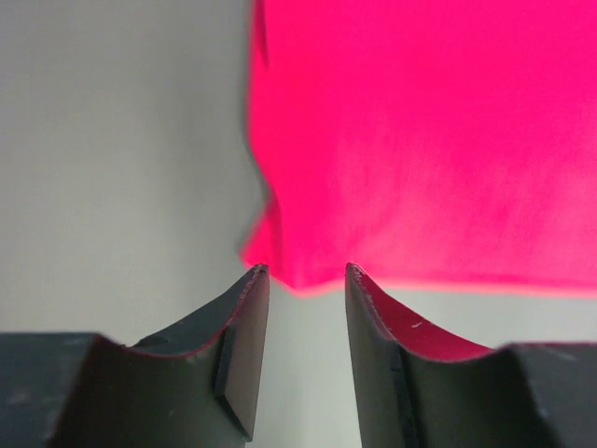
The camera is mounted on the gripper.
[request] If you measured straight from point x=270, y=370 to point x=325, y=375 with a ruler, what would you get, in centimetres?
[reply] Approx. 5.0 centimetres
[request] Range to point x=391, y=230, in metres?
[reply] Approx. 0.276 metres
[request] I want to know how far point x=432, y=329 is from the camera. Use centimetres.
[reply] Approx. 8.2 centimetres
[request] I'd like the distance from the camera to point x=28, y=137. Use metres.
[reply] Approx. 0.226 metres
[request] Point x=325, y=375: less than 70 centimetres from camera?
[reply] Yes
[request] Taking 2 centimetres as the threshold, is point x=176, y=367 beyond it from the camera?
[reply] Yes
